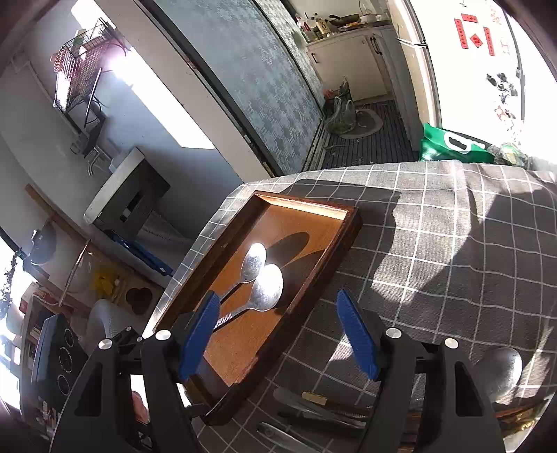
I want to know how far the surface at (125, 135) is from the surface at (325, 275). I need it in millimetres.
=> 919
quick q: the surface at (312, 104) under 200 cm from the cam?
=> Yep.
